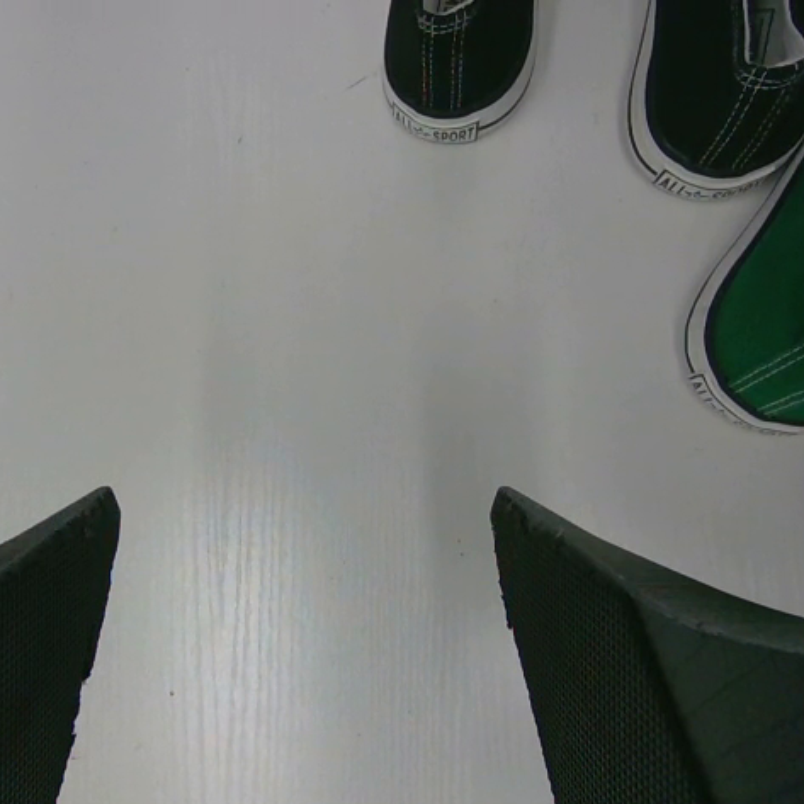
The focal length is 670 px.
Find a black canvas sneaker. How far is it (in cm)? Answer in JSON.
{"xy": [458, 55], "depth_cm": 24.4}
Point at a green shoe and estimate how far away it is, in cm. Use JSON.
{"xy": [772, 323], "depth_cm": 21.0}
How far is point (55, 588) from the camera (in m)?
0.112
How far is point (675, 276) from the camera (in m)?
0.268
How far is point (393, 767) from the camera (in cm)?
26.4
